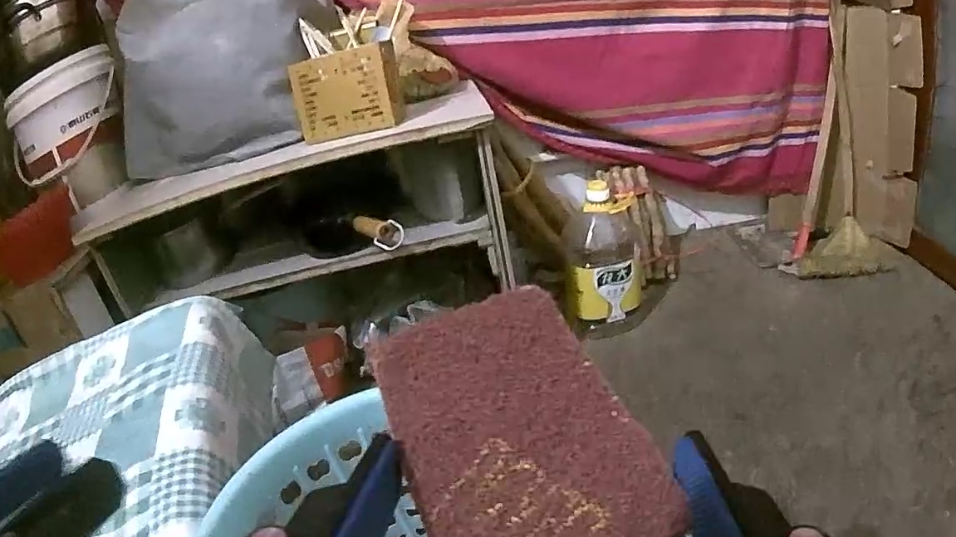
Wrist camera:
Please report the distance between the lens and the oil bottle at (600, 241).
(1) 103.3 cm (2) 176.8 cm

1

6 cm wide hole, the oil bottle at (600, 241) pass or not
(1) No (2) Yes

1

